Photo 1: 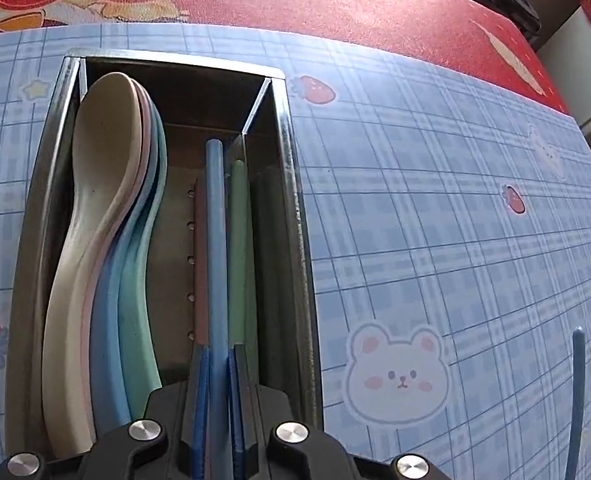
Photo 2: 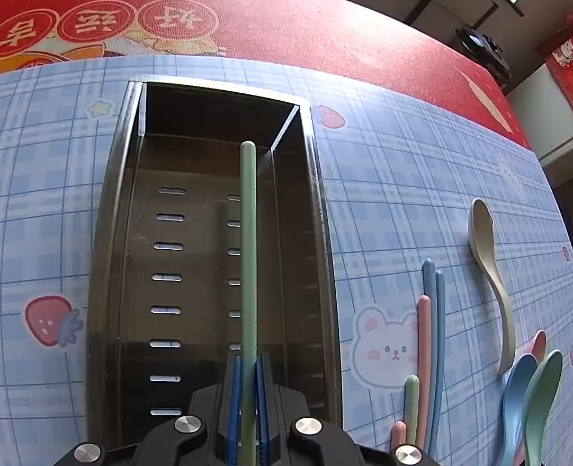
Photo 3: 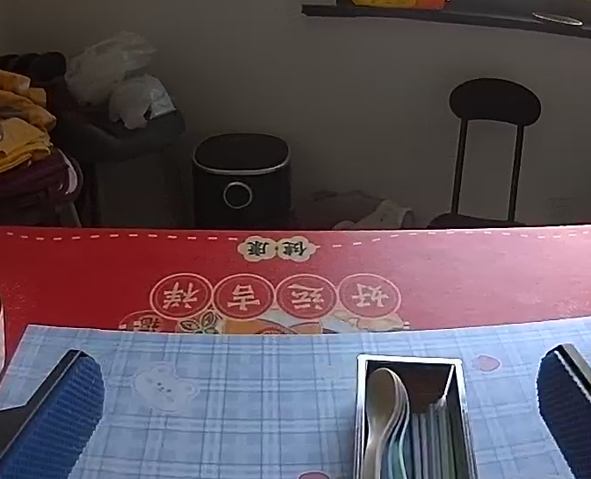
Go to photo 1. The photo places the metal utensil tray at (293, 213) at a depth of 14.1 cm.
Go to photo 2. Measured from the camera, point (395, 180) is 24.0 cm away.
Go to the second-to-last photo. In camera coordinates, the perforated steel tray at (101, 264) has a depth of 10.2 cm.
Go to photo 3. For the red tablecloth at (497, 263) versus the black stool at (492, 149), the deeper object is the black stool.
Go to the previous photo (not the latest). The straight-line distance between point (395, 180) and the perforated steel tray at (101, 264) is 20.9 cm.
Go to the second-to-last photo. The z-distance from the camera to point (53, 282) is 12.4 cm.
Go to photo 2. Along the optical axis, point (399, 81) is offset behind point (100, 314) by 22.1 cm.
